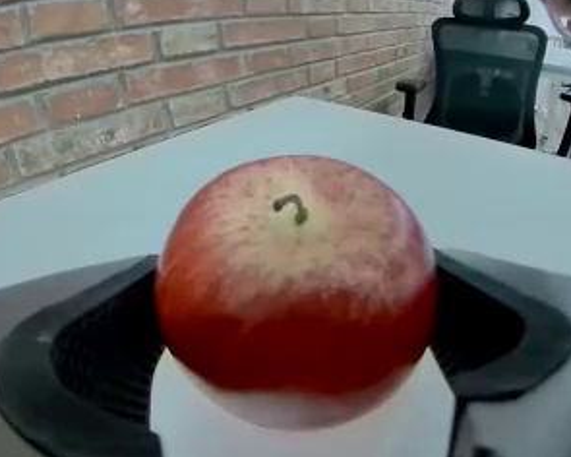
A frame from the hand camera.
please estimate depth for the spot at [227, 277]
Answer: 61 millimeters
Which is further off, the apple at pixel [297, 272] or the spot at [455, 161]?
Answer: the spot at [455, 161]
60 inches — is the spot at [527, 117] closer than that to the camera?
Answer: yes
